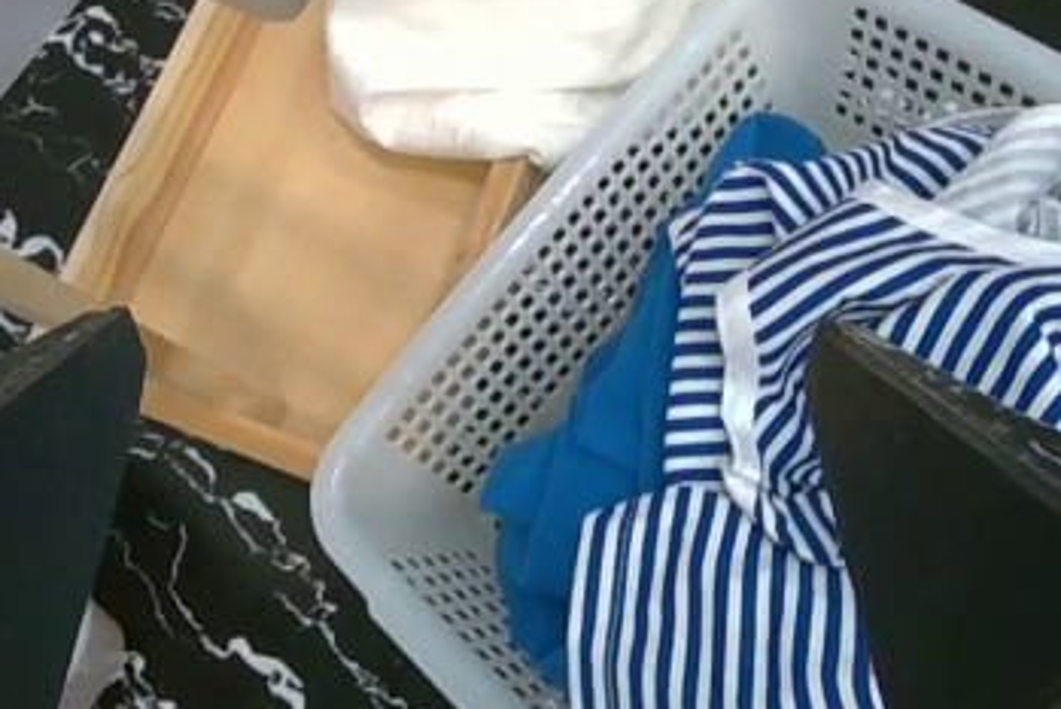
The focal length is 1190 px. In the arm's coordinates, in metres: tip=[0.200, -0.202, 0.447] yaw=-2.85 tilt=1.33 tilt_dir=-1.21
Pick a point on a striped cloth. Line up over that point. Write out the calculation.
Striped cloth: at (718, 661)
Going straight down, the gripper lands at: (719, 609)
Offset right in the image ~ -0.001 m
Offset up in the image ~ -0.016 m
Image right, in the arm's axes = (cos(yaw), sin(yaw)) = (cos(-2.85), sin(-2.85)) = (-0.958, -0.287)
Image up, in the arm's axes = (-sin(yaw), cos(yaw)) = (0.287, -0.958)
Move = offset right * image right + offset up * image up = -0.001 * (-0.958, -0.287) + (-0.016) * (0.287, -0.958) = (-0.004, 0.016) m
Target = tip + move = (0.200, -0.202) + (-0.004, 0.016) = (0.196, -0.186) m
Length of the move = sqrt((-0.004)**2 + 0.016**2) = 0.016 m
Lined up before the move (within 0.02 m)? 0.016 < 0.02, so yes
